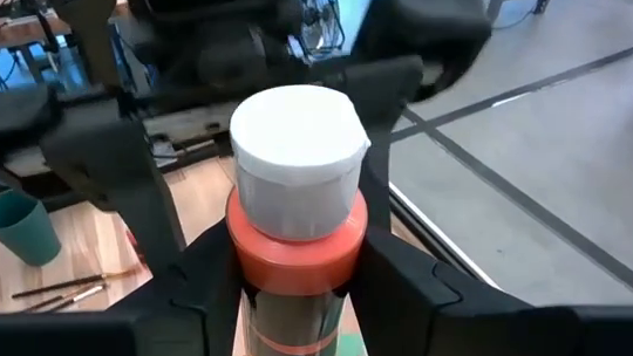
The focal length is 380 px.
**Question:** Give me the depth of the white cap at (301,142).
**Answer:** The white cap at (301,142) sits about 6.8cm away.

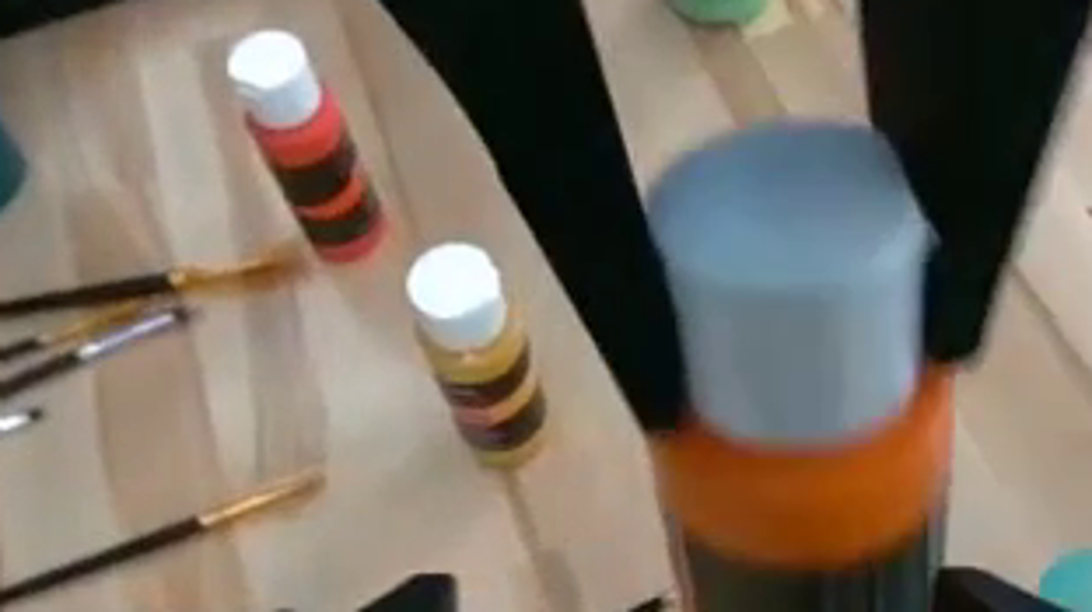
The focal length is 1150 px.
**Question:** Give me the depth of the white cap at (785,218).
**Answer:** The white cap at (785,218) sits about 10.5cm away.

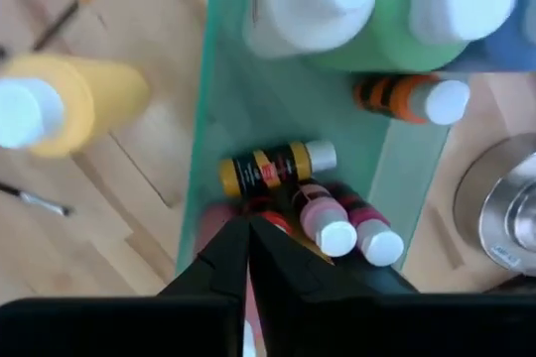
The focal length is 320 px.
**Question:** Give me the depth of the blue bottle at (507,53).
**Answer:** The blue bottle at (507,53) sits about 14.8cm away.

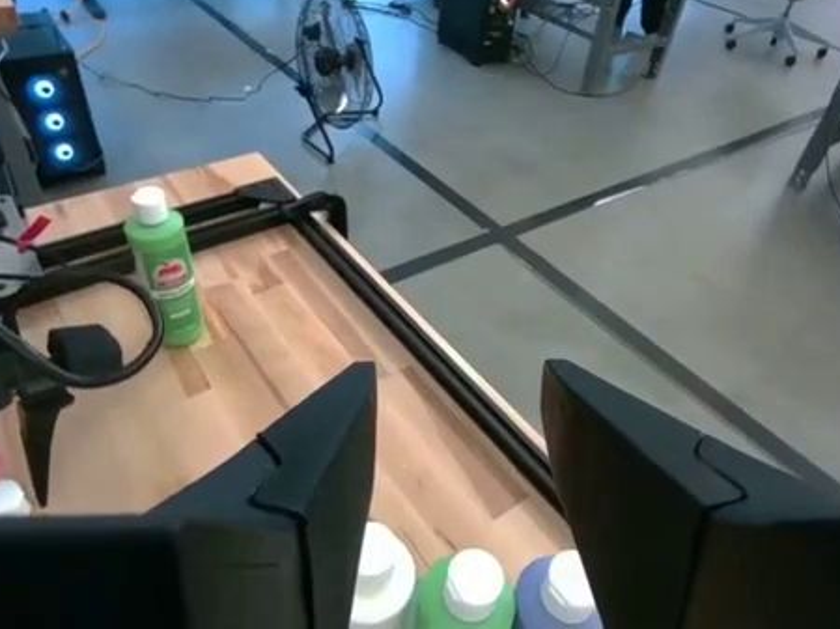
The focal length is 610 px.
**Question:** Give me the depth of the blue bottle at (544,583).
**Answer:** The blue bottle at (544,583) sits about 30.1cm away.

